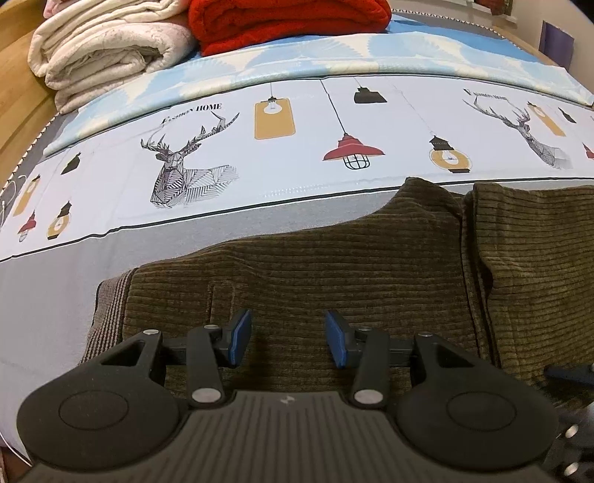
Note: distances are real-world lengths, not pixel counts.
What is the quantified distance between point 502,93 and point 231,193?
640 millimetres

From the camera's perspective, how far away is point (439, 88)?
0.419 metres

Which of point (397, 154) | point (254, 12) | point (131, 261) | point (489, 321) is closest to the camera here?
point (489, 321)

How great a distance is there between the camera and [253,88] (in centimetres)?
46.3

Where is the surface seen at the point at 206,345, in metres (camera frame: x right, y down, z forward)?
(-0.028, 0.033, 0.086)

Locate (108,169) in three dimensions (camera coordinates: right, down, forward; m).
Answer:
(-0.315, -0.137, 0.394)

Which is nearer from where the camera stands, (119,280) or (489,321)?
(489,321)

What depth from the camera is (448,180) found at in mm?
291

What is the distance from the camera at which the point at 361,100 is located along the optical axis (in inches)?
15.90

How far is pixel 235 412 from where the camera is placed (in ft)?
0.179

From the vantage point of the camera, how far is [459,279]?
210 millimetres

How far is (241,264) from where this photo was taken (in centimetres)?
21.9

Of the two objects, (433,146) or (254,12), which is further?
(254,12)

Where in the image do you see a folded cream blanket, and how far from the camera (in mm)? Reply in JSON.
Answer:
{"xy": [104, 48], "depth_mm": 498}

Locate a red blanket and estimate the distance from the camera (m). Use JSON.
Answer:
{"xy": [281, 22], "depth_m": 0.571}

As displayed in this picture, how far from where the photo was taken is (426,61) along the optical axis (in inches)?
19.14

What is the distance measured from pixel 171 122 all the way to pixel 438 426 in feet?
1.762

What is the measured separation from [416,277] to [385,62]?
1.690ft

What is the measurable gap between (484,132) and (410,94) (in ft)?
0.494

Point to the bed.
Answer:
(111, 275)
